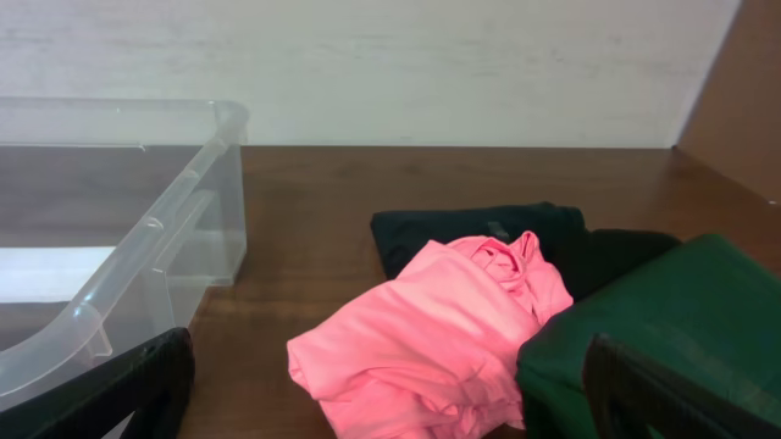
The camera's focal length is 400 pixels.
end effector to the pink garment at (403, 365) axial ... 9.8 centimetres
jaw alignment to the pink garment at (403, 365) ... right by 0.9 centimetres, down by 9.9 centimetres
